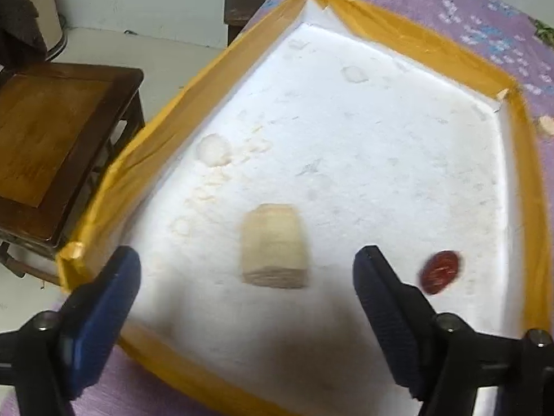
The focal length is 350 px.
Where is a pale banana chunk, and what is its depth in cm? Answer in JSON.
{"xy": [272, 246], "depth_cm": 14.2}
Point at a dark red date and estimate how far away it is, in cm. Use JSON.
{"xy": [441, 272], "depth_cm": 15.5}
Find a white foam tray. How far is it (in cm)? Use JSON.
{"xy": [364, 131], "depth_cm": 23.3}
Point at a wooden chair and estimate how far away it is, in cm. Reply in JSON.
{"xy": [26, 153], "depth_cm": 55.5}
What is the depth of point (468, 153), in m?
0.23
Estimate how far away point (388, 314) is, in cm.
8.1
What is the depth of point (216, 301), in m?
0.15
